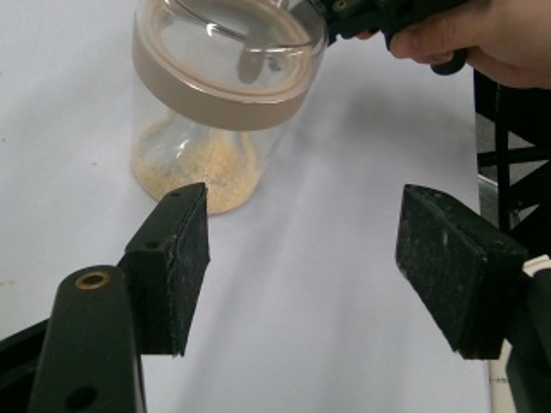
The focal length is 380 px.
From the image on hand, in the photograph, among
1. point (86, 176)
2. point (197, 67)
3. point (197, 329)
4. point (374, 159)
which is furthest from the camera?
point (374, 159)

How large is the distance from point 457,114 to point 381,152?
0.380 feet

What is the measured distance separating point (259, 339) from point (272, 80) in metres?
0.126

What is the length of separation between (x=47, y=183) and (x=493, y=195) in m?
1.525

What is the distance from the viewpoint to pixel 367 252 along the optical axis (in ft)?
0.791

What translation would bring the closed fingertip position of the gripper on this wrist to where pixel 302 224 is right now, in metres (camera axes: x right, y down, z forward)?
(0.009, 0.009, 0.123)

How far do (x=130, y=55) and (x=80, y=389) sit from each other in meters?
0.261

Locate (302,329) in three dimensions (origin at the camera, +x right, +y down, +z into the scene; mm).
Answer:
(14, 66, 201)

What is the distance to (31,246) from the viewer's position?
0.177m

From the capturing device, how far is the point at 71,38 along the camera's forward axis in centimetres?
25.1

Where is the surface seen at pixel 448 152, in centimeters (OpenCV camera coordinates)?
(14.8, -4.6, 32.1)

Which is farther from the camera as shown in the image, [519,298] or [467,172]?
[467,172]

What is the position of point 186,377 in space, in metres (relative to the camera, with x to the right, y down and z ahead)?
(-0.041, 0.079, 0.171)

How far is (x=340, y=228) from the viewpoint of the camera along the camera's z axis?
24.3 cm

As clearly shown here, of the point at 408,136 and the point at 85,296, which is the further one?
the point at 408,136

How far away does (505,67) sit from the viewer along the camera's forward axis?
24.3 cm

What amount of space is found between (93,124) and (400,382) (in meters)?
0.231

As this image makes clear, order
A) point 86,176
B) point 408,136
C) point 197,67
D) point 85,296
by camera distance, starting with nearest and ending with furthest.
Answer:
point 85,296, point 197,67, point 86,176, point 408,136

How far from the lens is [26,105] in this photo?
214 millimetres

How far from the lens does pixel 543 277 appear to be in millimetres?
69

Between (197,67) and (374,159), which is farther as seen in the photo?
(374,159)

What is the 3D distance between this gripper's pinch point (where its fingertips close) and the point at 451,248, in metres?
0.044

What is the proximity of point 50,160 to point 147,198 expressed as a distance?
2.20 inches

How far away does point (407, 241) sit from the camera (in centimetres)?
10.0

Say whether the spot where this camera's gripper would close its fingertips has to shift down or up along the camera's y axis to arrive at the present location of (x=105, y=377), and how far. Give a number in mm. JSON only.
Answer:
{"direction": "down", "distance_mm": 21}

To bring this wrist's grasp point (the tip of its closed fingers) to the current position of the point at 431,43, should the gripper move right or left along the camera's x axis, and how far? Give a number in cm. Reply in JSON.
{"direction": "right", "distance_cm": 8.0}

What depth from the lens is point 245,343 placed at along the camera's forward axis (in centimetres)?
18.8
